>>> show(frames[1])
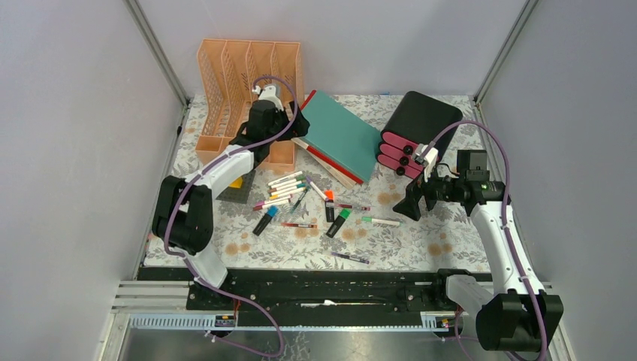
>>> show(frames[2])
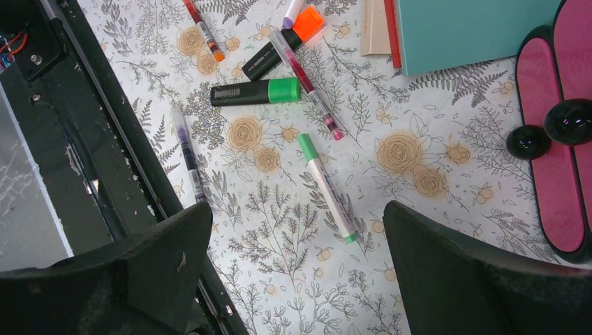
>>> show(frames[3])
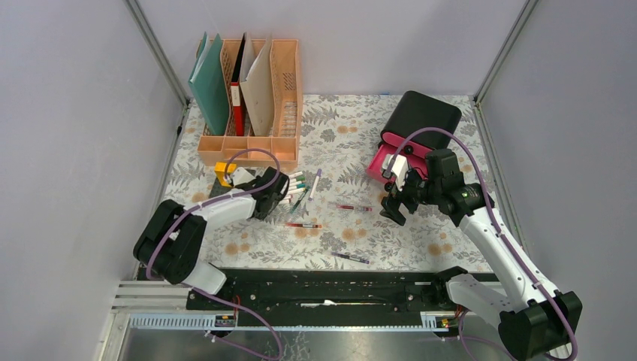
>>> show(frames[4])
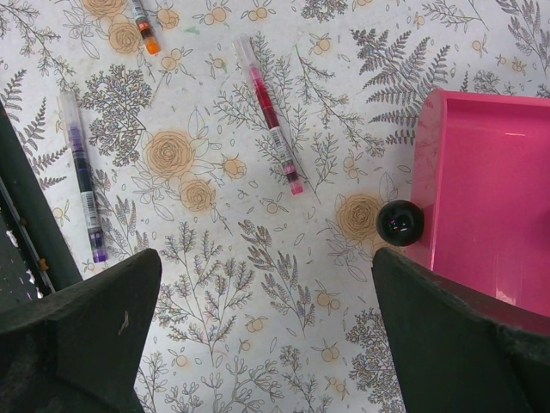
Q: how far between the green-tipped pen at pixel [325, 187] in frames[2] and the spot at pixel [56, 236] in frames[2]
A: 352 mm.
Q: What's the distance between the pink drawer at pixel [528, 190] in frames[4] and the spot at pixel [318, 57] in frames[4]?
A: 194 mm.
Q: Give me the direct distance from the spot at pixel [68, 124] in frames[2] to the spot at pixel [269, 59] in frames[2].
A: 293 mm.
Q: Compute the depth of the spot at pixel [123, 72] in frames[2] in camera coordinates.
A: 399 mm.
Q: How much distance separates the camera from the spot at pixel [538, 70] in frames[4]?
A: 342 mm.
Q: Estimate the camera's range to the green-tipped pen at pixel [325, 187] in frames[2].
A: 310 mm.
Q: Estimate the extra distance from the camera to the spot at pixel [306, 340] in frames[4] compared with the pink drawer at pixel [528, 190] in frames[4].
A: 55 mm.
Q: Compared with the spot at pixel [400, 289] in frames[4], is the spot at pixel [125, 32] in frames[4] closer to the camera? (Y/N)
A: N.
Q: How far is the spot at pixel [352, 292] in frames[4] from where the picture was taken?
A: 320 mm.
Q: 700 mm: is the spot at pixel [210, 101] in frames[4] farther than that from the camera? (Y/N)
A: N.
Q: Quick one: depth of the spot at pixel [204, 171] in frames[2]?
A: 353 mm.
